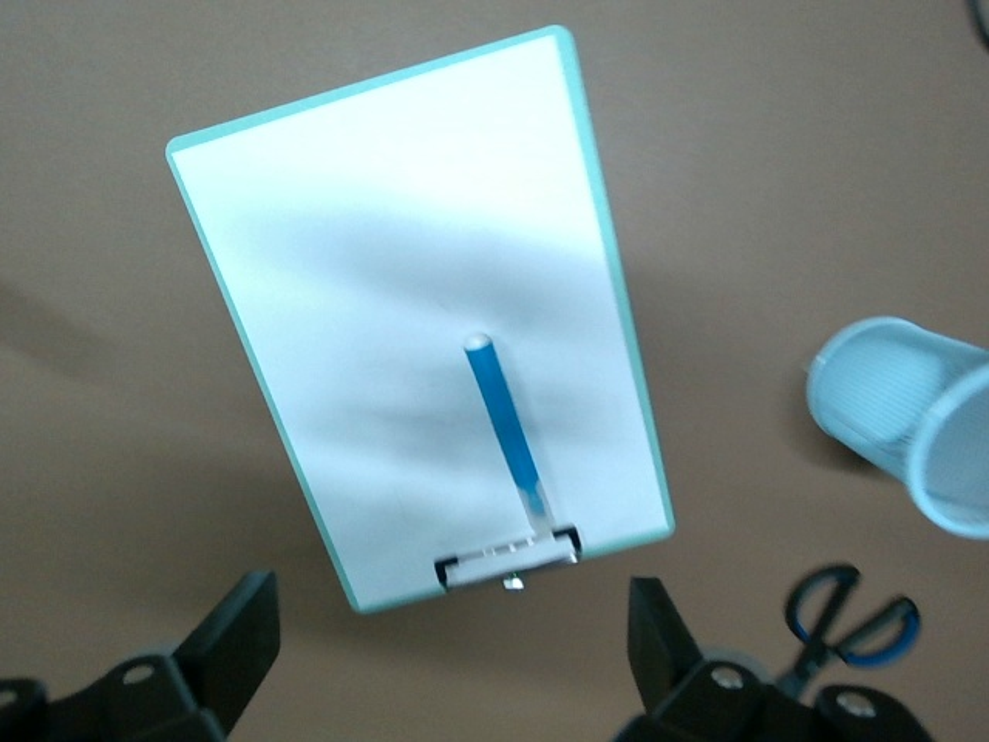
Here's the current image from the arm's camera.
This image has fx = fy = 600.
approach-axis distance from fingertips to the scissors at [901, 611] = 235 mm
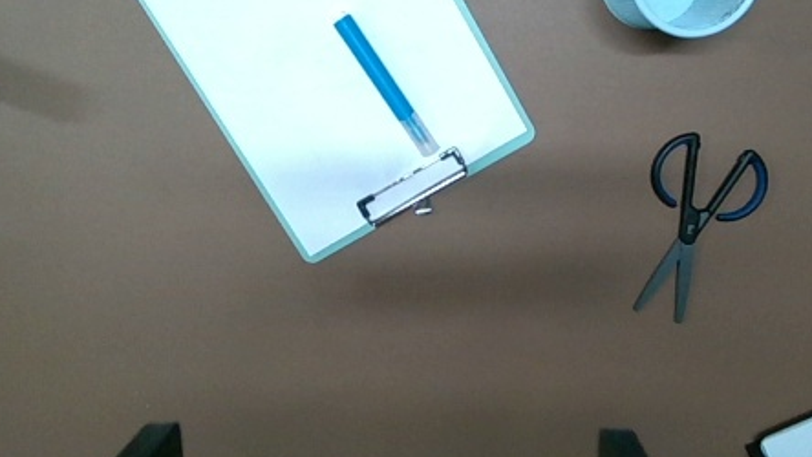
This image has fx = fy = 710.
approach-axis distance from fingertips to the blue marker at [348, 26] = 405 mm
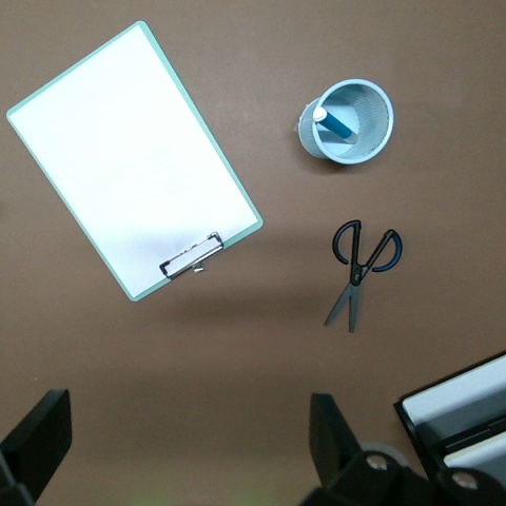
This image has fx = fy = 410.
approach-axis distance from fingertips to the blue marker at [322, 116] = 301 mm
